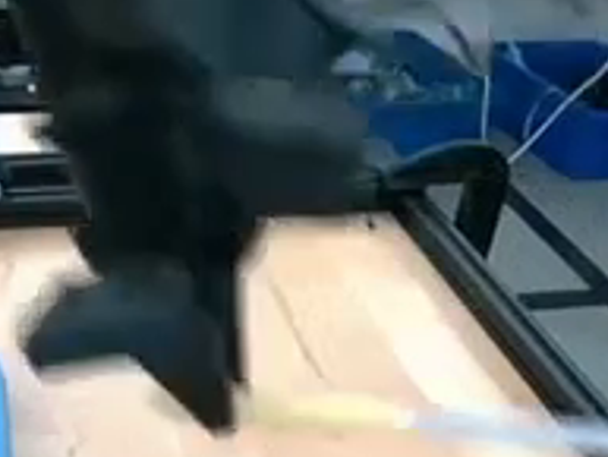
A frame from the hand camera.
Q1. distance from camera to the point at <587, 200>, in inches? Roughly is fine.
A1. 108in.

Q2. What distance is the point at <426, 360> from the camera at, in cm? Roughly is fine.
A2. 59cm, roughly.

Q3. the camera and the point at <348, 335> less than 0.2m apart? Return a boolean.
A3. false

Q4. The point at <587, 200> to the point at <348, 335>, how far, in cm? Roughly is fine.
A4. It's about 224cm.

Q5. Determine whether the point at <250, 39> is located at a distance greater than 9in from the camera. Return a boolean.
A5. true

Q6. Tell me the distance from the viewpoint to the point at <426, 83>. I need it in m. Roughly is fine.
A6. Approximately 2.78m.

